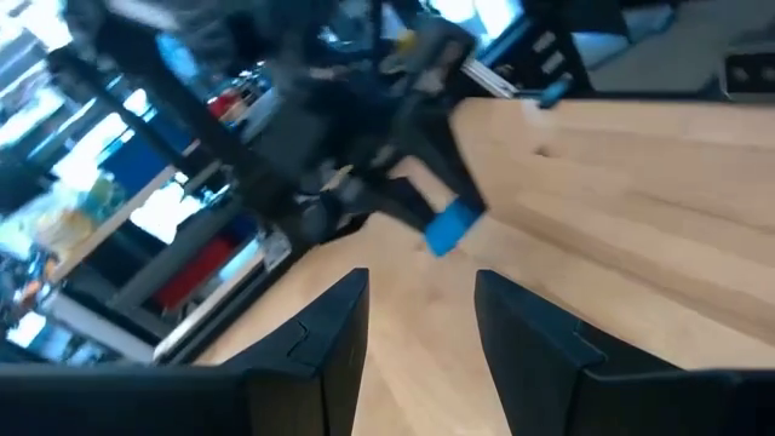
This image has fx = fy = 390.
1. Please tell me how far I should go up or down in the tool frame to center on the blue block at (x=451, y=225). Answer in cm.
It's 3.3 cm down.
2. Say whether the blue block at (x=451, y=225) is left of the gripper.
no
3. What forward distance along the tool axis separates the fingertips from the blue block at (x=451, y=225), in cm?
I'd say 14.0 cm.
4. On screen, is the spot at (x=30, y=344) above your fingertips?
No.
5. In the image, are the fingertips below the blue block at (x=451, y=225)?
Yes.
